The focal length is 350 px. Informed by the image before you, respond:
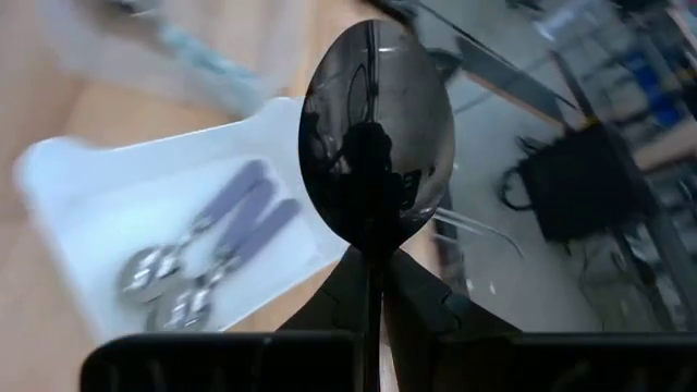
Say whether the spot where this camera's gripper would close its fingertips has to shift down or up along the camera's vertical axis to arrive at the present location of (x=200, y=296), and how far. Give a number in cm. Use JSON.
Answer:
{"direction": "down", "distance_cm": 5.4}

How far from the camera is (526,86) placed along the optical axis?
10.178 ft

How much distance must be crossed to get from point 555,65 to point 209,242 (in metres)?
4.461

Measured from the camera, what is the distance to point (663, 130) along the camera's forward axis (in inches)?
109.07

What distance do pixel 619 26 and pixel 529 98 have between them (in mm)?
1503

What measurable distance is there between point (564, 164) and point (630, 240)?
0.763 m

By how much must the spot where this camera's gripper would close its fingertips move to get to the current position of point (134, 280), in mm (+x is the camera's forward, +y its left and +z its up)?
(140, 163, -40)

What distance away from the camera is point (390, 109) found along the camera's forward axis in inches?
3.44

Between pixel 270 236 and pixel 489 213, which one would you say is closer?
pixel 270 236

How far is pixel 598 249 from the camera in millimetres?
2453

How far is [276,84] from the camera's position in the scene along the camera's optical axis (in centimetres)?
40.6

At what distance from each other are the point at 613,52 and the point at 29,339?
452.2 centimetres

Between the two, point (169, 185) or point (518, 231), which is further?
point (518, 231)

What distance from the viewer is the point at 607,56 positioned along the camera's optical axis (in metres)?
3.477

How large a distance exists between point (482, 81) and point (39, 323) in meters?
2.916

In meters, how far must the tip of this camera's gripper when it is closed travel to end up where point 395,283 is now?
0.025

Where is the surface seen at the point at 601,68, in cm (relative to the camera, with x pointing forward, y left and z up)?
(346.9, -252.4, 129.1)

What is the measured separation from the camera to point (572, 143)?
211.4cm

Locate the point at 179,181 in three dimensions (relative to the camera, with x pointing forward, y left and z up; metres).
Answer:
(0.298, 0.143, 0.014)

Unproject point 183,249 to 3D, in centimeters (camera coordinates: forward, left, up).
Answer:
(27.4, 12.8, -4.1)

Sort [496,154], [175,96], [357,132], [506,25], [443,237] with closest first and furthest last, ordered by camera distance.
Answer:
[357,132], [175,96], [443,237], [496,154], [506,25]

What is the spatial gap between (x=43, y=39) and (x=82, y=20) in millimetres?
40

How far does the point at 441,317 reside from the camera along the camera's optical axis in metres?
0.064

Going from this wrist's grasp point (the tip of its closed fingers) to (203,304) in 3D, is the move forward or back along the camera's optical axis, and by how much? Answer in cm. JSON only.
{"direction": "forward", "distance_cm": 15.0}

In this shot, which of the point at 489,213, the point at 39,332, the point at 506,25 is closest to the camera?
the point at 39,332

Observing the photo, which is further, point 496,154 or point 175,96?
point 496,154

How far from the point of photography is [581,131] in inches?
82.06
